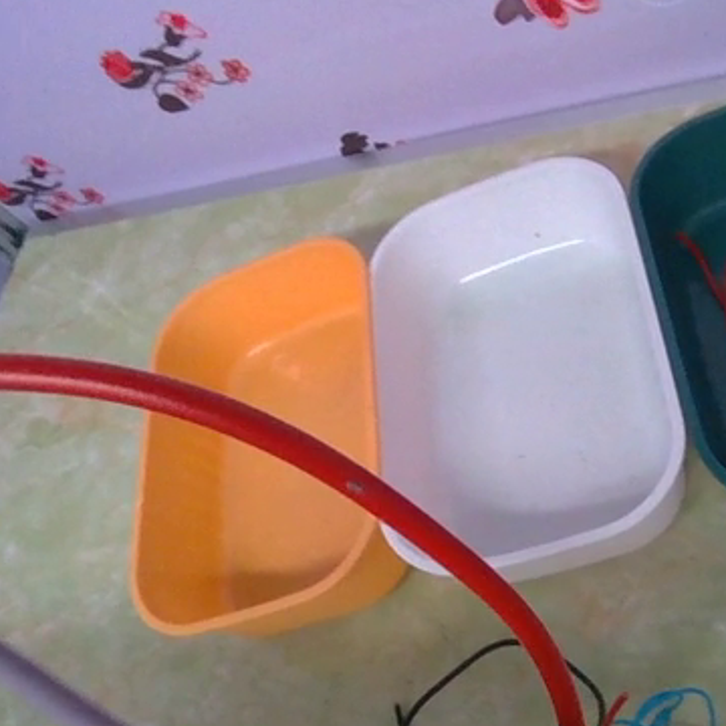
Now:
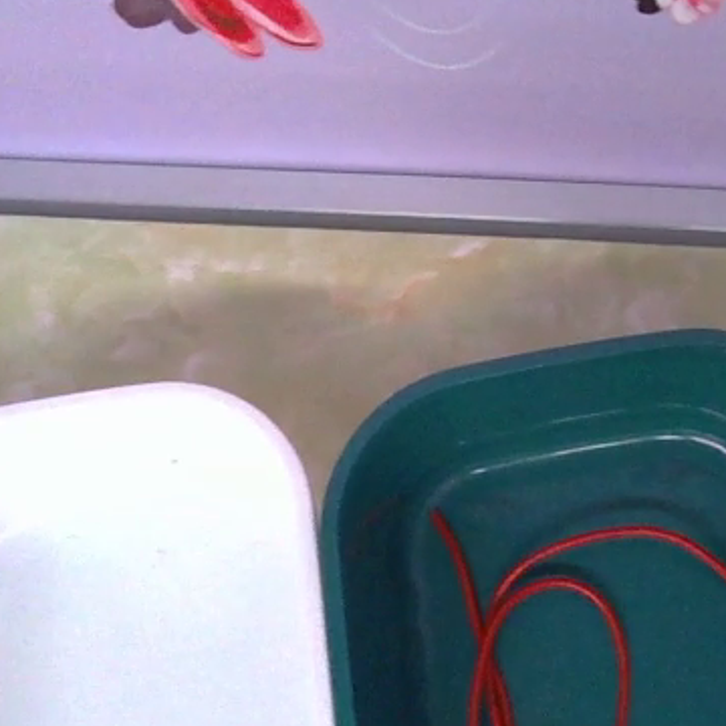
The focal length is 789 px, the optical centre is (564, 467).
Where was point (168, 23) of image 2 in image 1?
[520, 16]
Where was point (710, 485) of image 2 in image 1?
out of view
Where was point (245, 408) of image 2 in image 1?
[585, 162]
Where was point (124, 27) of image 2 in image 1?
[497, 26]
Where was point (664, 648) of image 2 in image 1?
out of view
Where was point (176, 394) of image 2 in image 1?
[547, 162]
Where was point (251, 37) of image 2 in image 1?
[562, 13]
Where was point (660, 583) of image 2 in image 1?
out of view
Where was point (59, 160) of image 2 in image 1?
[448, 133]
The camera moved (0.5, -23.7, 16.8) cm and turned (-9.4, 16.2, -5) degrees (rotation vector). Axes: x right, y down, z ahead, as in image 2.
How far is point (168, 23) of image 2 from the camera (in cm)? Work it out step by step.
Match in image 1: (520, 16)
Lens distortion: small
With the camera's turn undone = (520, 16) rotated by (9.4, -16.2, 5) degrees = (320, -222)
Shift in y = -222 - 23 = -245 px
Pixels from centre = -222 - 467 = -689 px
Depth = (focal length * move down - pixels from centre * move ahead) / shift = (789 * (-23.7) - (-689) * 16.8) / (-245) = (-18699.3 - (-11575.2)) / (-245) = -7124.1 / (-245) = 29.1 cm
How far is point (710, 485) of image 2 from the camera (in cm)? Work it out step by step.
Match in image 1: out of view, so can't triangulate
Estimated depth ~ 29.1 cm
